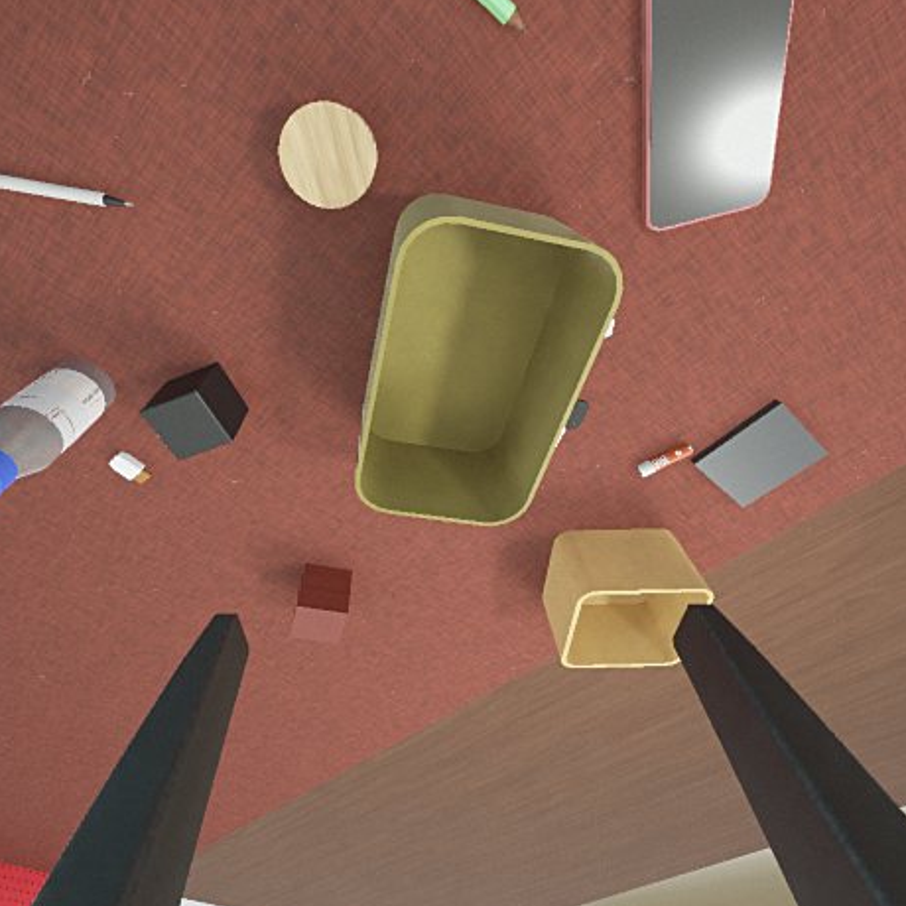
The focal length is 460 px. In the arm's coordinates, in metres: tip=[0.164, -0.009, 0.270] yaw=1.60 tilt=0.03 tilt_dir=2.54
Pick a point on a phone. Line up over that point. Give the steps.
Phone: pixel (717, 44)
Where the gripper would land: (417, 291)
Error right in the image ≈ 0.165 m
Error up in the image ≈ 0.135 m
Image right, in the arm's axes = (cos(yaw), sin(yaw)) = (cos(1.60), sin(1.60)) = (-0.029, 1.000)
Image up, in the arm's axes = (-sin(yaw), cos(yaw)) = (-1.000, -0.029)
Move = error right × image right + error up × image up = 0.165 × (-0.029, 1.000) + 0.135 × (-1.000, -0.029) = (-0.140, 0.161) m
Target = tip + move = (0.164, -0.009) + (-0.140, 0.161) = (0.024, 0.152) m
Length of the move = √((-0.140)² + 0.161²) = 0.213 m
Lined up before the move (within 0.02 m)? 0.213 ≥ 0.02, so no
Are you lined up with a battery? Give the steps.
Battery: pixel (664, 459)
Where the gripper would land: (417, 291)
Error right in the image ≈ 0.209 m
Error up in the image ≈ -0.151 m
Image right, in the arm's axes = (cos(yaw), sin(yaw)) = (cos(1.60), sin(1.60)) = (-0.029, 1.000)
Image up, in the arm's axes = (-sin(yaw), cos(yaw)) = (-1.000, -0.029)
Move = error right × image right + error up × image up = 0.209 × (-0.029, 1.000) + (-0.151) × (-1.000, -0.029) = (0.145, 0.213) m
Target = tip + move = (0.164, -0.009) + (0.145, 0.213) = (0.309, 0.204) m
Length of the move = √(0.145² + 0.213²) = 0.258 m
Lined up (within 0.02 m)? 0.258 ≥ 0.02, so no
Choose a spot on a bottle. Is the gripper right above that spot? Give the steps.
Bottle: pixel (30, 430)
Where the gripper would land: (417, 291)
Error right in the image ≈ -0.240 m
Error up in the image ≈ -0.056 m
Image right, in the arm's axes = (cos(yaw), sin(yaw)) = (cos(1.60), sin(1.60)) = (-0.029, 1.000)
Image up, in the arm's axes = (-sin(yaw), cos(yaw)) = (-1.000, -0.029)
Move = error right × image right + error up × image up = -0.240 × (-0.029, 1.000) + (-0.056) × (-1.000, -0.029) = (0.063, -0.238) m
Target = tip + move = (0.164, -0.009) + (0.063, -0.238) = (0.227, -0.247) m
Length of the move = √(0.063² + (-0.238)²) = 0.246 m
Lined up (within 0.02 m)? 0.246 ≥ 0.02, so no
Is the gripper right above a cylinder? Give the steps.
Cylinder: pixel (327, 154)
Where the gripper would land: (417, 291)
Error right in the image ≈ -0.049 m
Error up in the image ≈ 0.087 m
Image right, in the arm's axes = (cos(yaw), sin(yaw)) = (cos(1.60), sin(1.60)) = (-0.029, 1.000)
Image up, in the arm's axes = (-sin(yaw), cos(yaw)) = (-1.000, -0.029)
Move = error right × image right + error up × image up = -0.049 × (-0.029, 1.000) + 0.087 × (-1.000, -0.029) = (-0.086, -0.052) m
Target = tip + move = (0.164, -0.009) + (-0.086, -0.052) = (0.078, -0.061) m
Length of the move = √((-0.086)² + (-0.052)²) = 0.100 m
Lined up (within 0.02 m)? 0.100 ≥ 0.02, so no
